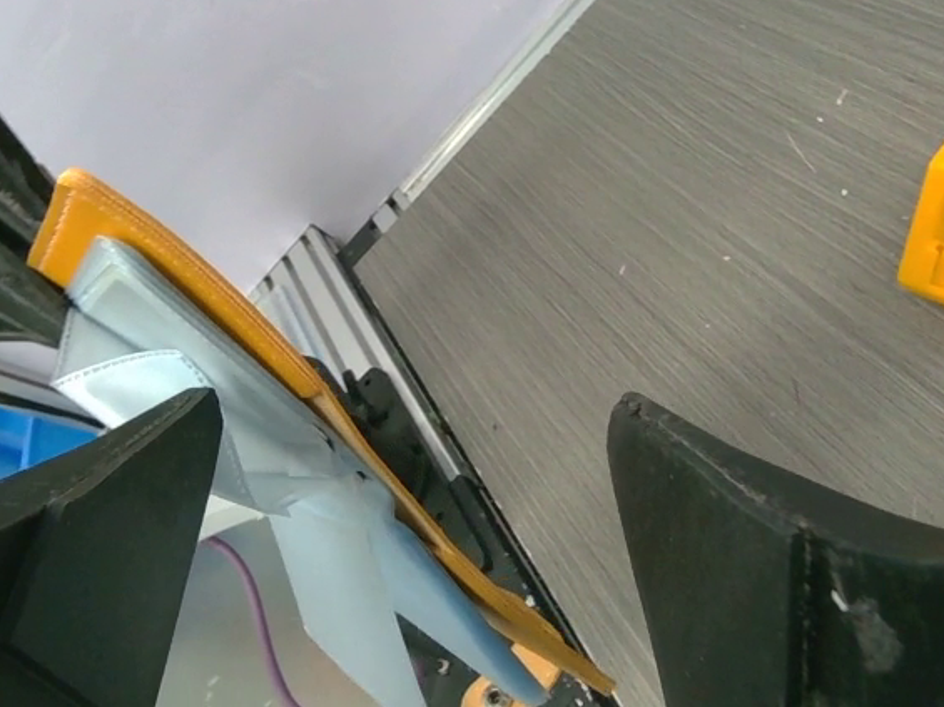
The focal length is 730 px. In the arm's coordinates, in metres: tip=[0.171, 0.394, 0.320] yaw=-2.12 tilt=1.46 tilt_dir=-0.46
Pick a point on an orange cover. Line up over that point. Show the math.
Orange cover: at (89, 213)
Going straight down, the gripper lands at: (795, 614)
Gap right in the picture ≈ -0.048 m
Gap up in the picture ≈ 0.042 m
Picture right, in the arm's axes = (cos(yaw), sin(yaw)) = (cos(-2.12), sin(-2.12)) = (-0.522, -0.853)
Picture up, in the arm's axes = (-sin(yaw), cos(yaw)) = (0.853, -0.522)
Move = gap right × picture right + gap up × picture up = -0.048 × (-0.522, -0.853) + 0.042 × (0.853, -0.522) = (0.061, 0.019) m
Goal = tip + move = (0.171, 0.394) + (0.061, 0.019) = (0.232, 0.413) m
Length of the move = √(0.061² + 0.019²) = 0.064 m
Lined up before moving (within 0.02 m)? 0.064 ≥ 0.02, so no
